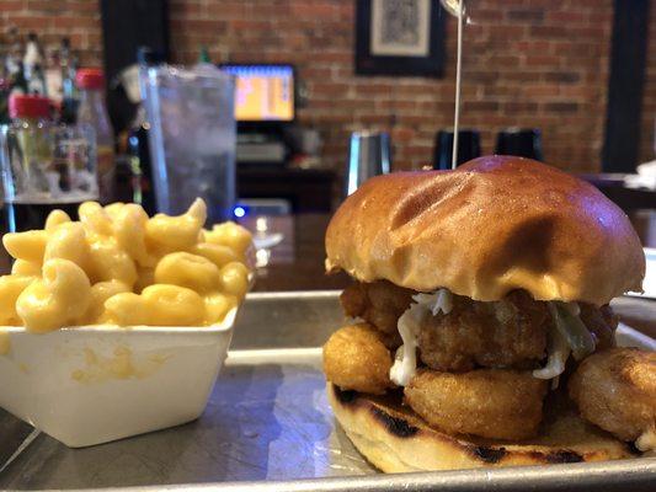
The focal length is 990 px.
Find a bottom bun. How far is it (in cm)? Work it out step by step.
Location: (460, 452)
Edges: (342, 427), (635, 454)
Size in pixels = √((635 - 342)² + (454 - 427)²) = 294 px
True size ≈ 11.4 cm
Depth = focal length × true size / size in pixels = 990 × 11.4 / 294 = 38.4 cm
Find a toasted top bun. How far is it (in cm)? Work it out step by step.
Location: (489, 233)
Edges: (331, 223), (641, 247)
Size in pixels = √((641 - 331)² + (247 - 223)²) = 311 px
True size ≈ 11.9 cm
Depth = focal length × true size / size in pixels = 990 × 11.9 / 311 = 37.9 cm
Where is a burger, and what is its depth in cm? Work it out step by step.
Location: (486, 321)
Edges: (331, 220), (654, 429)
Size in pixels = √((654 - 331)² + (429 - 220)²) = 385 px
True size ≈ 15.0 cm
Depth = focal length × true size / size in pixels = 990 × 15.0 / 385 = 38.6 cm
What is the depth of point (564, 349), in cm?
39.0
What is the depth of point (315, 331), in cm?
55.4
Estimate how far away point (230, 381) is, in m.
0.492
